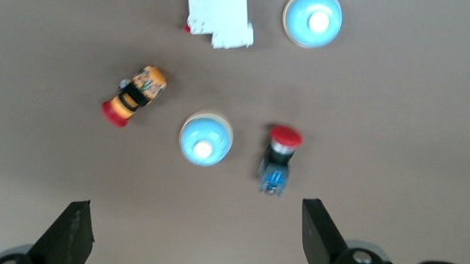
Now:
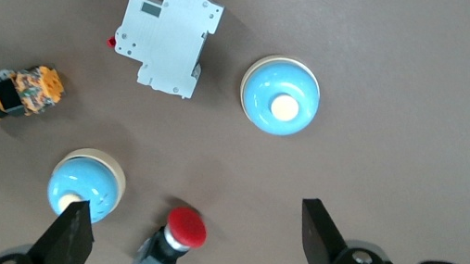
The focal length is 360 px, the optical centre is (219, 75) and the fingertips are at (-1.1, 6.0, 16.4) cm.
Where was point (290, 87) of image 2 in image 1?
[316, 9]
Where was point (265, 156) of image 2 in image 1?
[320, 67]
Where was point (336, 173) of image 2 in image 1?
[376, 59]
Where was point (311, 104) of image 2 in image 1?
[336, 13]
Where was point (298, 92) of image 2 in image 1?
[324, 10]
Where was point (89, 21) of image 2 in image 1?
[165, 23]
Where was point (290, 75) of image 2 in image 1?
[314, 1]
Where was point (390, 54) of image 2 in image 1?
out of view
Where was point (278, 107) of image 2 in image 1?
[314, 27]
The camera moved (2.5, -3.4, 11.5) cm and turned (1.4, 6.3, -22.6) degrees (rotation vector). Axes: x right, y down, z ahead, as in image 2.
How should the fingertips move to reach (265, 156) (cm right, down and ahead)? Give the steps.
Match in image 1: (320, 67)
Lens distortion: small
With the camera's turn undone = (320, 67) rotated by (-1.4, -6.3, 22.6) degrees = (273, 107)
Parallax in y = 107 − 156 = -49 px
Pixels from centre = 107 − 75 = 32 px
Depth = (focal length × move down − pixels from centre × move ahead) / parallax = (360 × (-3.4) − 32 × 11.5) / (-49) = (-1224 − 368) / (-49) = -1592 / (-49) = 32.5 cm
Right of the camera = (x − centre x) × depth / focal length = (265 − 219) × 32.5 / 360 = 4.2 cm
Down from the camera = (y − centre y) × depth / focal length = (156 − 75) × 32.5 / 360 = 7.3 cm
From the fingertips = (right, down, depth) − fingertips = (4.2, 7.3, 32.5) − (-1.1, 6.0, 16.4) = (5.3, 1.3, 16.1) cm
Between the fingers? no
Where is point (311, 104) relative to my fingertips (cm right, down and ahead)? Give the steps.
Match in image 1: (336, 13)
Lens distortion: small
With the camera's turn undone = (336, 13) rotated by (-1.4, -6.3, 22.6) degrees = (307, 64)
Parallax in y = 64 − 104 = -40 px
Pixels from centre = 64 − 75 = -11 px
Depth = (focal length × move down − pixels from centre × move ahead) / parallax = (360 × (-3.4) − (-11) × 11.5) / (-40) = (-1224 − (-126.5)) / (-40) = -1097.5 / (-40) = 27.4 cm
Right of the camera = (x − centre x) × depth / focal length = (311 − 219) × 27.4 / 360 = 7.0 cm
Down from the camera = (y − centre y) × depth / focal length = (104 − 75) × 27.4 / 360 = 2.2 cm
From the fingertips = (right, down, depth) − fingertips = (7.0, 2.2, 27.4) − (-1.1, 6.0, 16.4) = (8.1, -3.8, 11.0) cm
Between the fingers? no
